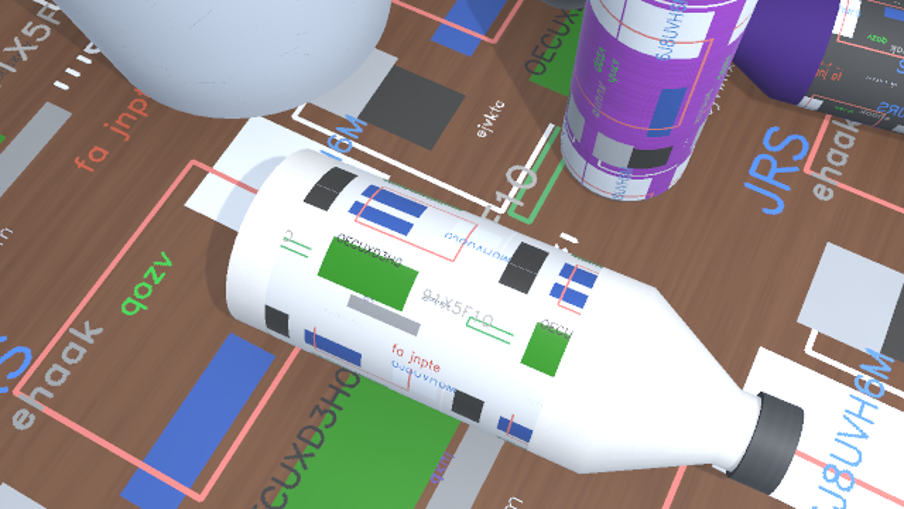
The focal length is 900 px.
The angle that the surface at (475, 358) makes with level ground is 39 deg.
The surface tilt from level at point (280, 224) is 15 deg.
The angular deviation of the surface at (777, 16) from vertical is 55 deg.
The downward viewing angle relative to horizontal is 64 deg.
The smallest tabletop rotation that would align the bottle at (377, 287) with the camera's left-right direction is 25 deg.
